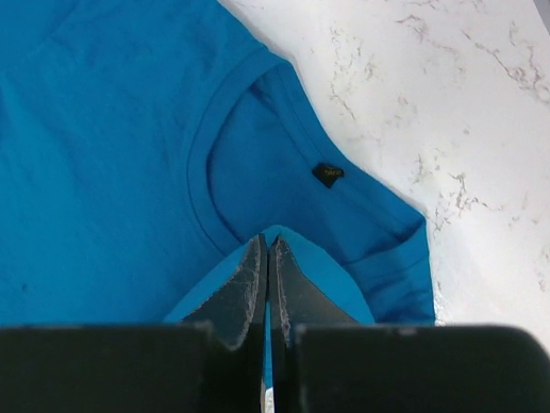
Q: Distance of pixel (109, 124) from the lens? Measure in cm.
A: about 29.7 centimetres
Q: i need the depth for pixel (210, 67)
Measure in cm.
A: about 27.5 centimetres
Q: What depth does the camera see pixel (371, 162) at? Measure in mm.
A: about 285 millimetres
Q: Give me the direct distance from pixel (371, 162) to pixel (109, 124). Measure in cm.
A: about 18.9 centimetres
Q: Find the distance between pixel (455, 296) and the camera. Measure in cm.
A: about 29.5 centimetres
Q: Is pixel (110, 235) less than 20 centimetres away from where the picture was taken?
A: no
